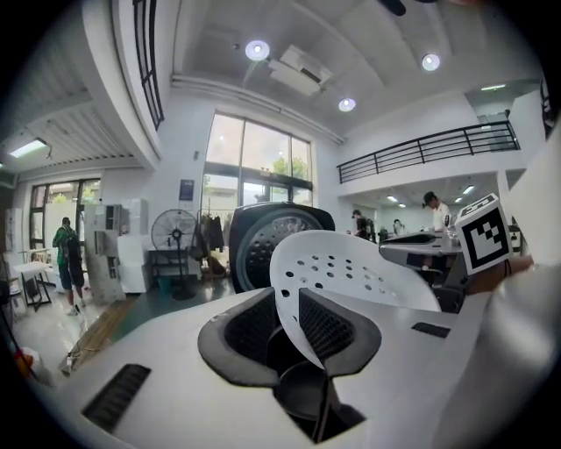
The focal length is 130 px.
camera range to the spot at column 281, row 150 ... 3982 mm.
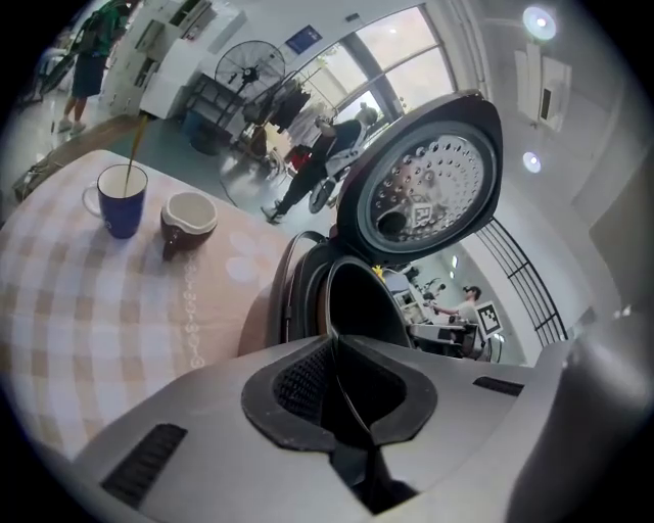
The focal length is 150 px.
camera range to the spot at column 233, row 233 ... 316 mm.
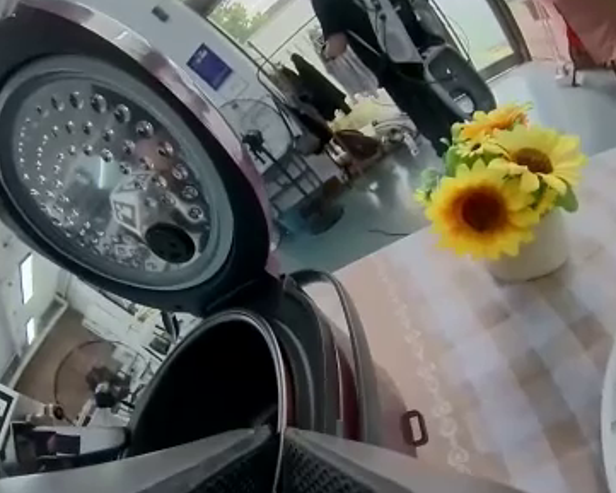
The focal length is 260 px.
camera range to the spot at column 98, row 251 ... 200 mm.
